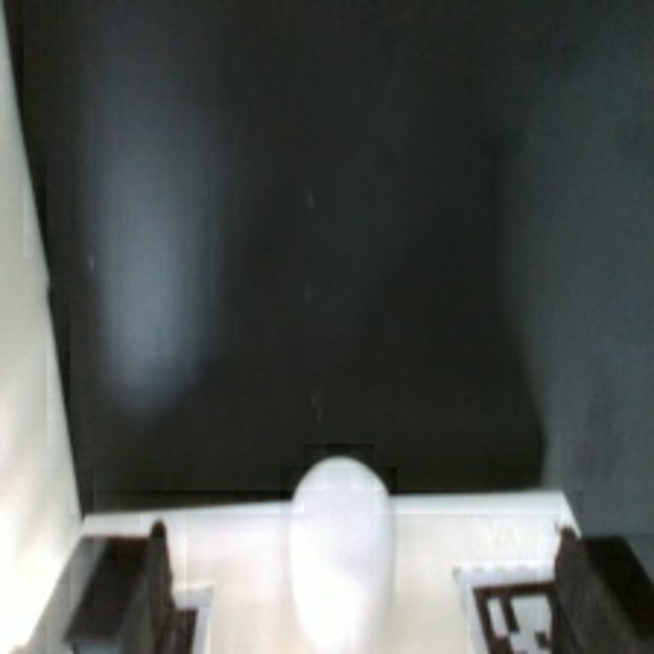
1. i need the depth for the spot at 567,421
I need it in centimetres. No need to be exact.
11
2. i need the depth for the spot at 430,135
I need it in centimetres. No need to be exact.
9
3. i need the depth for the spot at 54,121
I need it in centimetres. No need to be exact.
9
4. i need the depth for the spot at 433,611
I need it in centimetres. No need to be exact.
9
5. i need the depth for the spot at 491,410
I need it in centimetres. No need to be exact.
11
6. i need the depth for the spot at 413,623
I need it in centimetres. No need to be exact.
9
